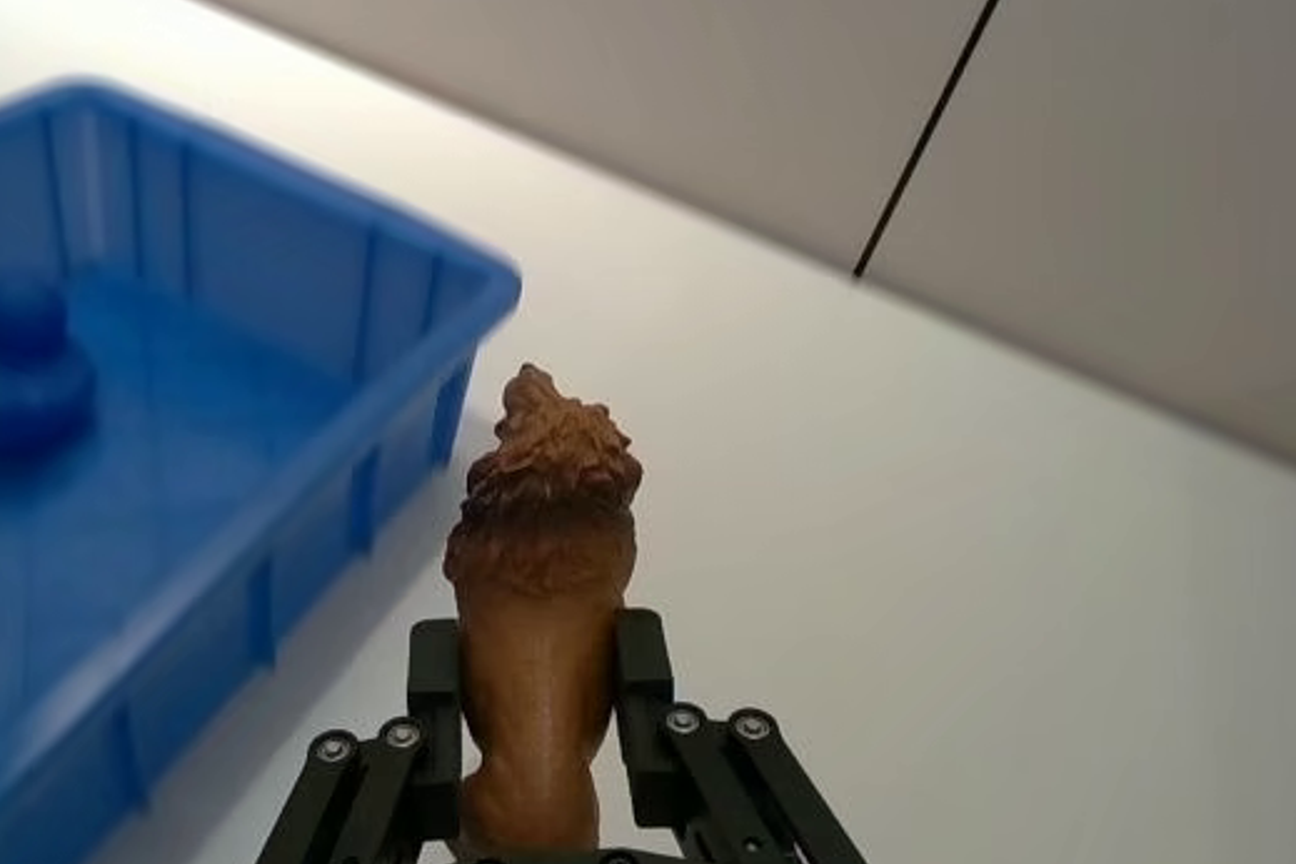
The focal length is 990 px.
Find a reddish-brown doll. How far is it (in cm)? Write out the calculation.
Pixel: (543, 525)
Opposite edges: (455, 602), (614, 623)
Apparent size = √((614 − 455)² + (623 − 602)²) = 160 px
Physical size ≈ 2.6 cm
Distance = focal length × physical size ÷ apparent size = 990 × 2.6 ÷ 160 = 16.1 cm
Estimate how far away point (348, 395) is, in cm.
34.6
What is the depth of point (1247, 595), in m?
0.361
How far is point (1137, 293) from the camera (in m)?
0.432
